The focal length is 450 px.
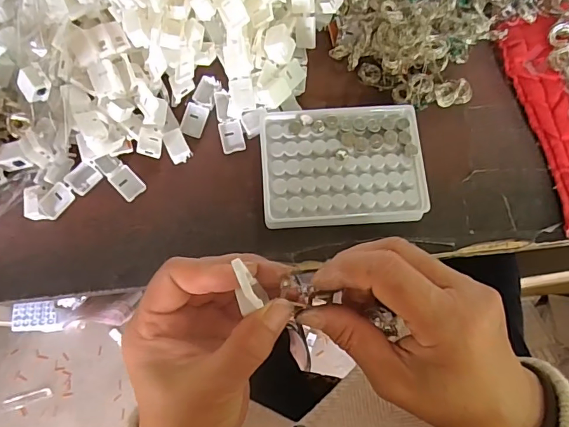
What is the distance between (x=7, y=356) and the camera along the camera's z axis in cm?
100.3

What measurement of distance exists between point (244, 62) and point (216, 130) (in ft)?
0.21

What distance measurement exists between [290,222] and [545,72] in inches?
10.85

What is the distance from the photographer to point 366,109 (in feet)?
1.25

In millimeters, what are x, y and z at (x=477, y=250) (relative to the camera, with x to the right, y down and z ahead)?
(161, 31, 373)

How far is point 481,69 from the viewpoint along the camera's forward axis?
41.4 cm

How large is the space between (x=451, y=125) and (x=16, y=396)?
1.08 metres

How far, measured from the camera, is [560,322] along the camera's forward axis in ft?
3.13

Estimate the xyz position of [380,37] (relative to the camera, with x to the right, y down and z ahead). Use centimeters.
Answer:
(8.2, -15.0, 38.2)

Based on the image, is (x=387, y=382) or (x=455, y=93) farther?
(x=455, y=93)

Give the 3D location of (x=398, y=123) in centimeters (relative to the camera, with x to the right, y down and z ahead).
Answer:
(9.4, -7.4, 36.9)

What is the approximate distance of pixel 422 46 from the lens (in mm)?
364

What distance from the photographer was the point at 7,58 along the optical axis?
35.7 centimetres

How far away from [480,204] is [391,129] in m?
0.10

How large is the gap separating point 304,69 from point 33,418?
1.02 m

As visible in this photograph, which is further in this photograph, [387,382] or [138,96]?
[138,96]

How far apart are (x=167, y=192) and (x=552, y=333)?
35.70 inches

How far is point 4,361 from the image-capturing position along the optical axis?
1.00 metres

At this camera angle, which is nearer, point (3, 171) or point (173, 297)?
point (173, 297)

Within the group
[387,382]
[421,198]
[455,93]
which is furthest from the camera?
[455,93]

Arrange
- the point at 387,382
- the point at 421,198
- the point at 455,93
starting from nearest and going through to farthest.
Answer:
1. the point at 387,382
2. the point at 421,198
3. the point at 455,93

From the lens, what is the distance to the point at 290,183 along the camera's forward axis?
36.0 centimetres

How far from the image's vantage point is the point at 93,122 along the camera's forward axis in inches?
14.61
